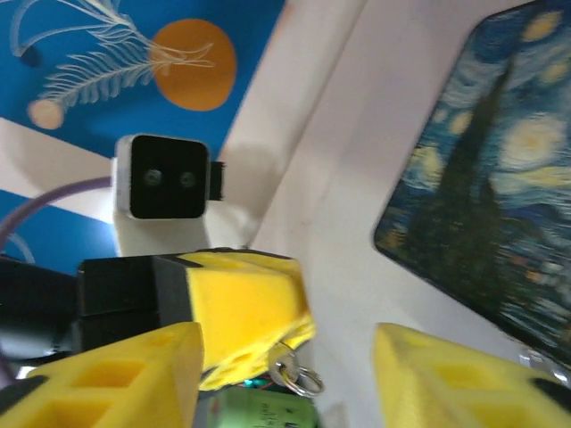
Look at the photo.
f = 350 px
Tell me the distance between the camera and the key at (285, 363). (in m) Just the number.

0.129

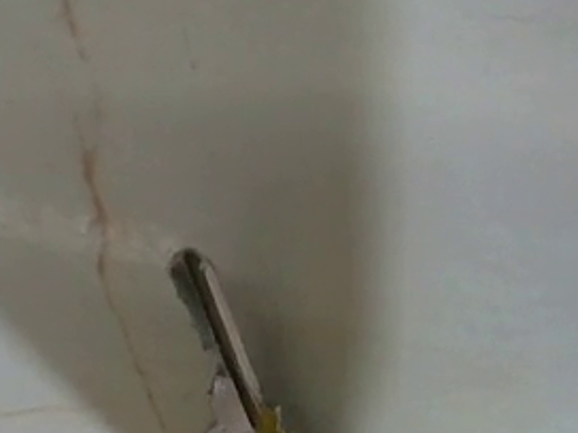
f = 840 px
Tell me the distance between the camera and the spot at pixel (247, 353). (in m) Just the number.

0.085

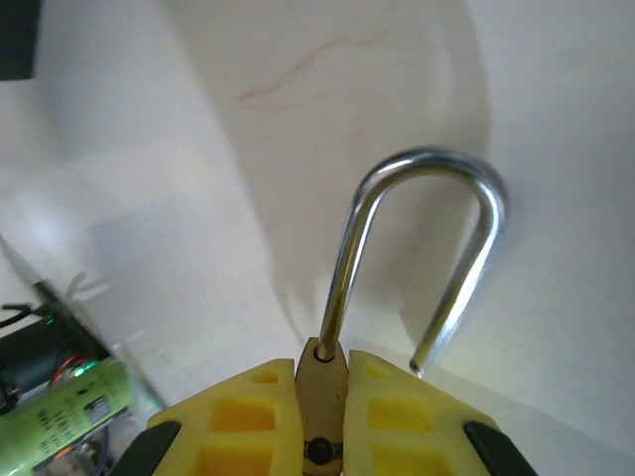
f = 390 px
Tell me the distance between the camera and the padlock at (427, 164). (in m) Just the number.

0.068

